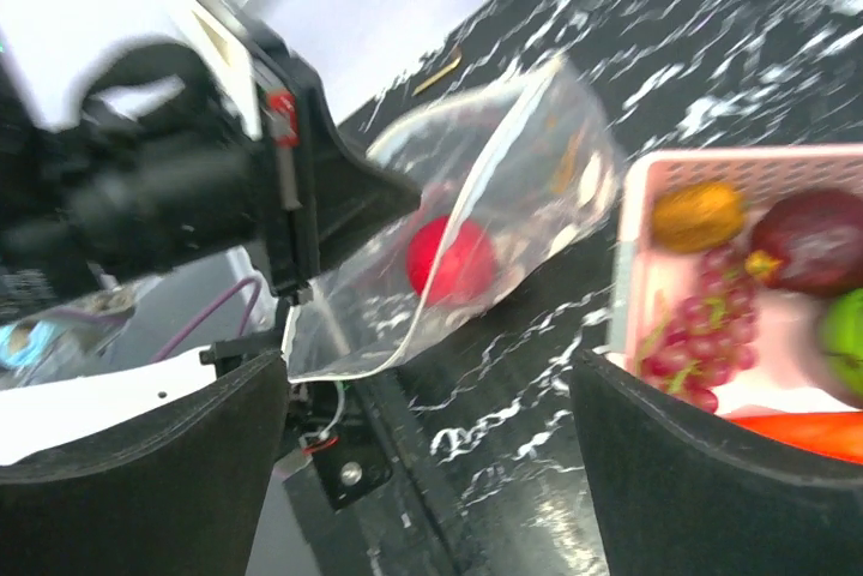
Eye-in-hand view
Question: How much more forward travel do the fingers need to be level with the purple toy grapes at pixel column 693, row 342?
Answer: approximately 119 millimetres

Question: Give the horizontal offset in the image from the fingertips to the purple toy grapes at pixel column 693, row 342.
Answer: 181 millimetres right

